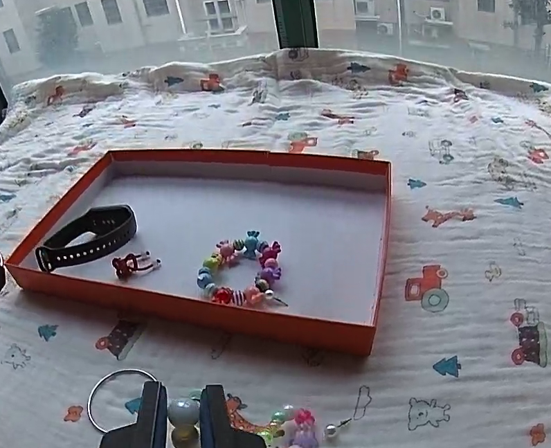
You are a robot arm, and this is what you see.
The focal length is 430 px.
<question>Out of point (471, 408) and point (477, 70), which is closer in?</question>
<answer>Point (471, 408).</answer>
<question>Out of point (19, 260) and point (47, 374), which is closer in?</question>
<answer>Point (47, 374).</answer>
<question>Out of point (313, 255) and point (252, 318), which is closer in?</question>
<answer>Point (252, 318).</answer>
<question>What distance is point (354, 163) from the camera at? Round it.</question>
<answer>39 cm.</answer>
<question>Find the real distance, not the image one, between point (313, 255) and point (477, 70). Round it.</question>
<answer>48 cm.</answer>
